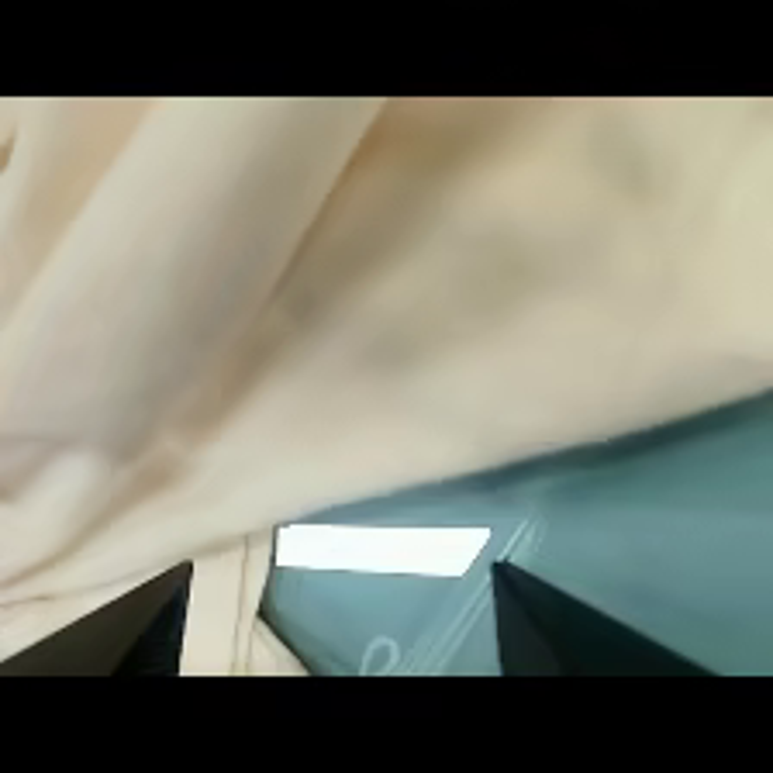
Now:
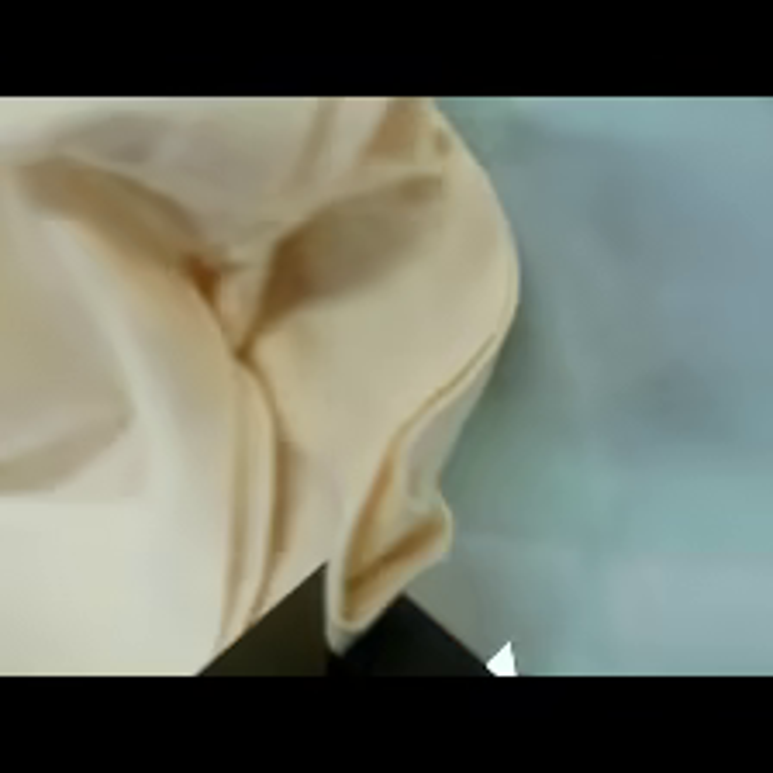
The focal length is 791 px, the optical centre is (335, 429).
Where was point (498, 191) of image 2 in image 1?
out of view
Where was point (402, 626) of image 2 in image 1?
on the gripper
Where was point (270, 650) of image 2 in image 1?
on the gripper
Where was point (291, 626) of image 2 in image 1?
on the gripper
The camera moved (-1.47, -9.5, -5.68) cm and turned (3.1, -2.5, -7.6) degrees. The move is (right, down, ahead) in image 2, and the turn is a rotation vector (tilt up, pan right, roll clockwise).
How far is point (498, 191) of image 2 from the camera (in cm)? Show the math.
In image 1: out of view, so can't triangulate
Depth by eye ≈ 16.4 cm
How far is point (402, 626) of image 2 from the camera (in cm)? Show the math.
In image 1: it moves with the camera, so can't triangulate
Depth by eye ≈ 15.2 cm
